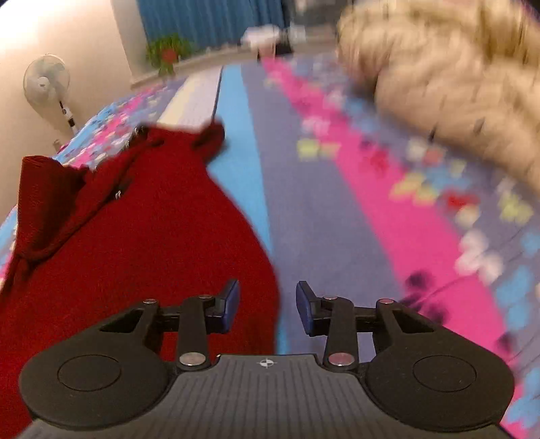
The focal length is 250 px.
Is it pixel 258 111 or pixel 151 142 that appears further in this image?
pixel 258 111

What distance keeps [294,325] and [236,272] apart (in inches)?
2.80

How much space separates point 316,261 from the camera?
24.6cm

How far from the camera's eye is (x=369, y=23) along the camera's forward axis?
425mm

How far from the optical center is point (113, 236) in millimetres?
278

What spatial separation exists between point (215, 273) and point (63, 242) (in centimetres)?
26.6

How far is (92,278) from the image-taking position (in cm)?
23.7

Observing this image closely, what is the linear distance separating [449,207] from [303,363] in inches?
13.15

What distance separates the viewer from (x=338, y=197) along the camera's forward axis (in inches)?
12.23

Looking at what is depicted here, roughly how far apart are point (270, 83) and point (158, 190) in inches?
24.86

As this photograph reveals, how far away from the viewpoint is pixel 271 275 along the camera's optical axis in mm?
234

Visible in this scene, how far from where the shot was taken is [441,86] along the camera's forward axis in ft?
1.13

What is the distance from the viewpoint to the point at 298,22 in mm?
1485

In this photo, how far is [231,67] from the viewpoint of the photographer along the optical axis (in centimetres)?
108.1

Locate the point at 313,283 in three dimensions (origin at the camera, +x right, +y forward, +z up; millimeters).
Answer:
(43, 229, -53)

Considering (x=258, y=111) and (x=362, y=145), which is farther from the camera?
(x=258, y=111)

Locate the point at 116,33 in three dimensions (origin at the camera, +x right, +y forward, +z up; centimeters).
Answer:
(-113.2, 122.7, 144.6)

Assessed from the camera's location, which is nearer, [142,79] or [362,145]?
[362,145]

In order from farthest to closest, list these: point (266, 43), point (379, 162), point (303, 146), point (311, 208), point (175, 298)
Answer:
point (266, 43)
point (303, 146)
point (379, 162)
point (311, 208)
point (175, 298)

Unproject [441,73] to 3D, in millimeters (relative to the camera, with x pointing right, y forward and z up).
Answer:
(339, 336, 296)

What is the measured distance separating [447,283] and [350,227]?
0.13m

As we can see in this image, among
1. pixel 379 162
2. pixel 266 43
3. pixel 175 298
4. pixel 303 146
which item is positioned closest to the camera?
pixel 175 298

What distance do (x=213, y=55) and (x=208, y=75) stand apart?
0.84 metres
